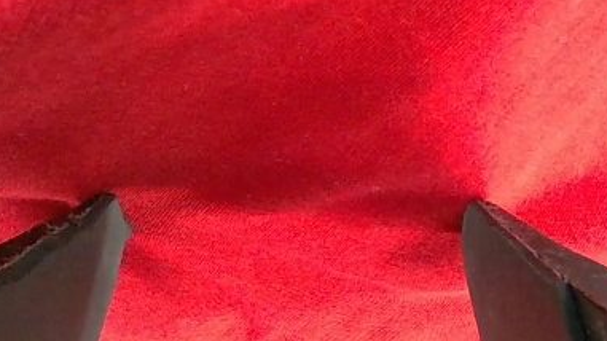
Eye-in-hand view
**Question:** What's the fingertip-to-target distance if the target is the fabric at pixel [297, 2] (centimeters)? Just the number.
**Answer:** 5.4

